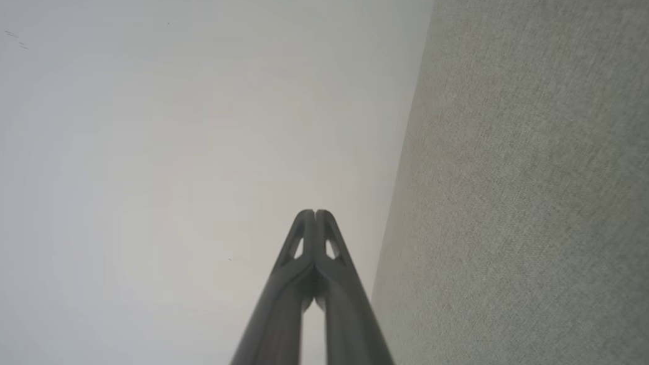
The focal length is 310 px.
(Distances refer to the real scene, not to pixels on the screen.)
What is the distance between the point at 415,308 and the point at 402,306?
0.046 m

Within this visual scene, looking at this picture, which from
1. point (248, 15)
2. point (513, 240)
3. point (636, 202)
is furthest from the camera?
point (248, 15)

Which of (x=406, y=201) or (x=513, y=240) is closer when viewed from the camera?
(x=513, y=240)

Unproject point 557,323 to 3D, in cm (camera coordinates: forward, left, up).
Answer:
(16.0, -11.8, -7.2)

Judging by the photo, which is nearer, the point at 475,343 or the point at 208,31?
the point at 475,343

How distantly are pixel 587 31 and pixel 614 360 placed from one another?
0.472ft

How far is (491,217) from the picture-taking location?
0.208 meters

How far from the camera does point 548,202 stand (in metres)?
0.162

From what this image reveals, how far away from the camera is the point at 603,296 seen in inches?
5.33

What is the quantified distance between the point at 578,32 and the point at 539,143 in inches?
2.21

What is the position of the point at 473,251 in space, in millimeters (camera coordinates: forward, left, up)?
(230, -108, -50)

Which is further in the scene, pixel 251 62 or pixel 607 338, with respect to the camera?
pixel 251 62

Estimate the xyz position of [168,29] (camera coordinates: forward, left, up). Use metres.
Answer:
(0.426, 0.231, 0.226)

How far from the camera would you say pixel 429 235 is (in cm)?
31.0

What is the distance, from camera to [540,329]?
171 mm

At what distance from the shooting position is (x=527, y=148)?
6.91 inches

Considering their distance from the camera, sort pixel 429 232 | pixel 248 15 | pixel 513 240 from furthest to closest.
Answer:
pixel 248 15 > pixel 429 232 > pixel 513 240

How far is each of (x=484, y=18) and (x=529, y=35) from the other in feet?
0.184

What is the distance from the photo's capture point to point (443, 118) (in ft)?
0.919

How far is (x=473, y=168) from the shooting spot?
23.0 centimetres

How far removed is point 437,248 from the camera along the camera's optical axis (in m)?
0.291

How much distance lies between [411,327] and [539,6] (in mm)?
332

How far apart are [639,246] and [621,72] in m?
0.069
